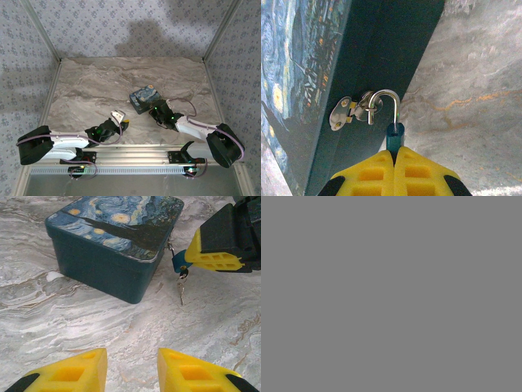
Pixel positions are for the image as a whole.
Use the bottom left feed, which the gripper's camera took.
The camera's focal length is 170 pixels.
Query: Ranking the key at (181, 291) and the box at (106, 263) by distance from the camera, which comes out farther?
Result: My answer is the key.
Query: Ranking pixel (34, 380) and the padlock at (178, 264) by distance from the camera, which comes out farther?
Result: My answer is the padlock at (178, 264).
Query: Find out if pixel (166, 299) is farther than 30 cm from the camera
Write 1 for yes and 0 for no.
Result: 0
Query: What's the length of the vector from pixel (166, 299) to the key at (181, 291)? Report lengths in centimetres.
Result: I'd say 2.7 cm.
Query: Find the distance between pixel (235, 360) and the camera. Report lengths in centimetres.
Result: Close to 19.0 cm.
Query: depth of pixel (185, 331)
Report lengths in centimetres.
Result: The depth is 20.4 cm.
